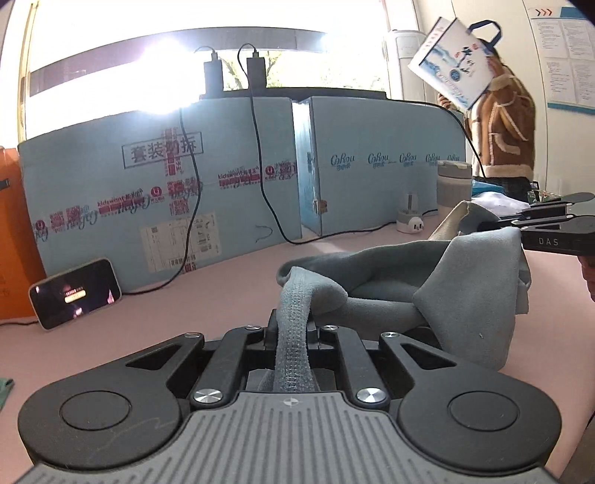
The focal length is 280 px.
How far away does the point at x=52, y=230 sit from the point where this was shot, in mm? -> About 297 mm.
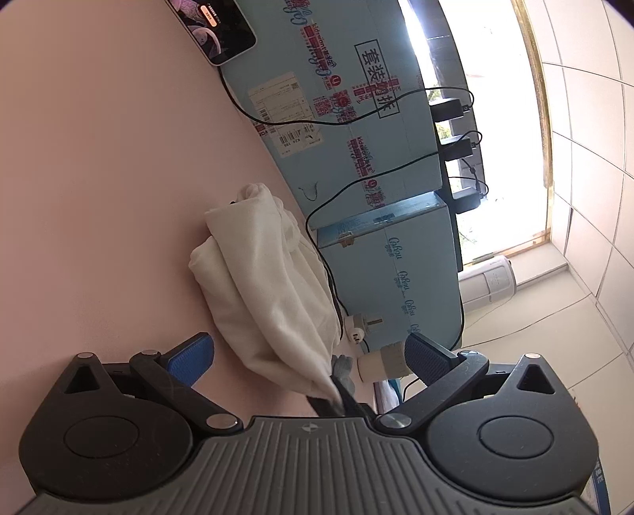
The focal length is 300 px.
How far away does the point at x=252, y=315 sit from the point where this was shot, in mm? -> About 170 mm.
